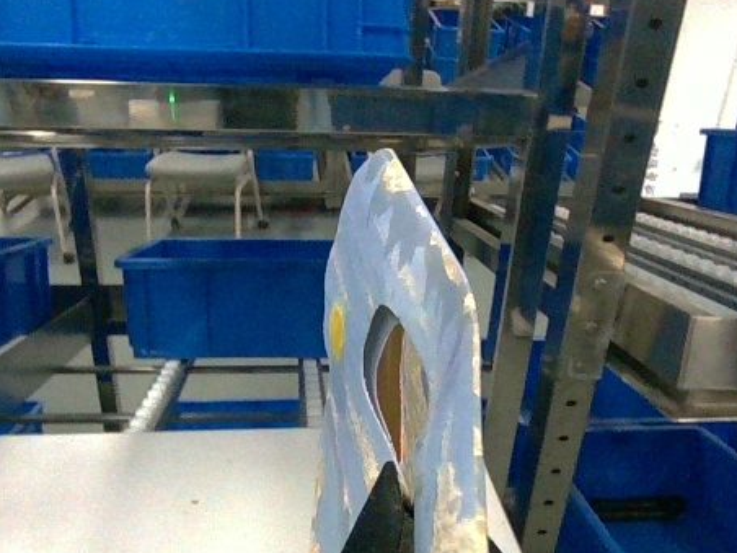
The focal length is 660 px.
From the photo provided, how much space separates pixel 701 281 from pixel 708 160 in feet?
2.183

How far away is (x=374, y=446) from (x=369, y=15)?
503mm

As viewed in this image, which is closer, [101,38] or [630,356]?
[101,38]

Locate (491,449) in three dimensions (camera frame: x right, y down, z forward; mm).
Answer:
(138, 195, 719)

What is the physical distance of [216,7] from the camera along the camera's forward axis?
0.537 metres

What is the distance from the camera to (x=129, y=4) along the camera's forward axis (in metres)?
0.530

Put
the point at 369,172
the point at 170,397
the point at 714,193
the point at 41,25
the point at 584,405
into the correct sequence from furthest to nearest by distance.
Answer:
the point at 714,193
the point at 170,397
the point at 584,405
the point at 41,25
the point at 369,172

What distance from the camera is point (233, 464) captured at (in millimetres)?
621

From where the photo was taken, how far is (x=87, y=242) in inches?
51.28

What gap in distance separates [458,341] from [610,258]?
645 mm

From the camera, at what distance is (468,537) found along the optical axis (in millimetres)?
71

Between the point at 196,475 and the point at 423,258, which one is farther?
the point at 196,475

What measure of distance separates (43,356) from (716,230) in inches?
48.63

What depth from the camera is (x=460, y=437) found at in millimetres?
75

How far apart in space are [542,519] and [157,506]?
492 mm

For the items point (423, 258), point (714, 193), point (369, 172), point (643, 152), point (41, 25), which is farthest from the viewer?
point (714, 193)

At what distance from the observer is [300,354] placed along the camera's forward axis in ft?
3.669

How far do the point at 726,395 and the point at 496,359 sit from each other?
215 millimetres

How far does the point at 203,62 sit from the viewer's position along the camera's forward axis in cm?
55.4

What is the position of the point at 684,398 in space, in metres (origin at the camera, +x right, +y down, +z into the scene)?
(0.296, 0.116, 0.609)

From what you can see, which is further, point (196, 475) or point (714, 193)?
point (714, 193)

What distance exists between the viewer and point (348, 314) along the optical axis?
13.5cm

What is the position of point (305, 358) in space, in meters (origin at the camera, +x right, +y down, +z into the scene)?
(-0.110, 0.144, 1.121)
